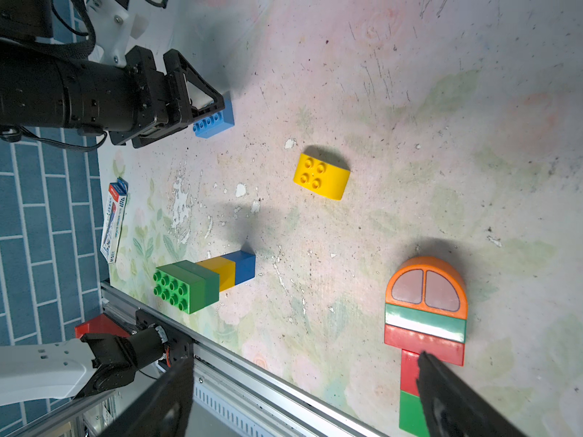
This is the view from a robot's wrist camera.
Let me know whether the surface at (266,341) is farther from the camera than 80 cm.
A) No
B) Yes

A

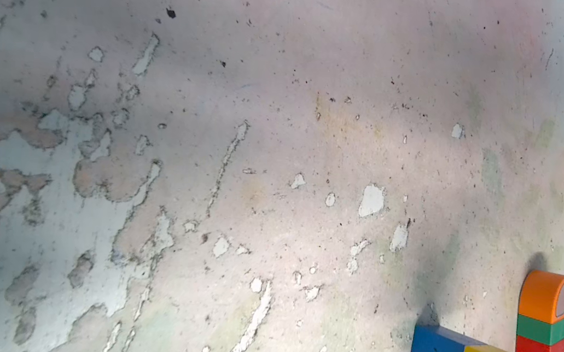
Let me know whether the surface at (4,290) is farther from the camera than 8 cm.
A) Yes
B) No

A

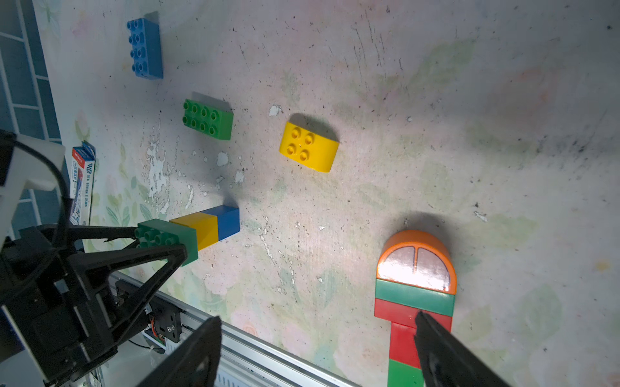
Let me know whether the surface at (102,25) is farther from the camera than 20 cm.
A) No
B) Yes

B

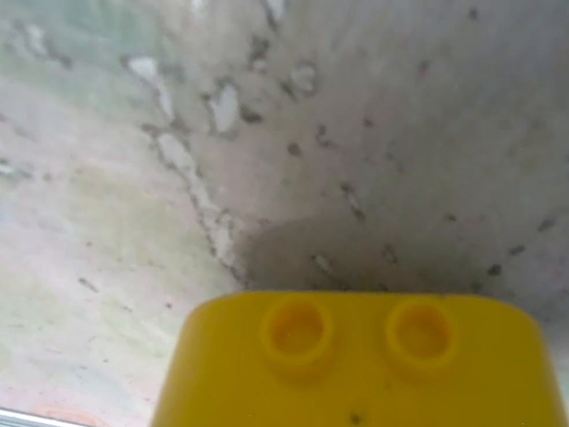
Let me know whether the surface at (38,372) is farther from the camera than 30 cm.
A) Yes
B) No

B

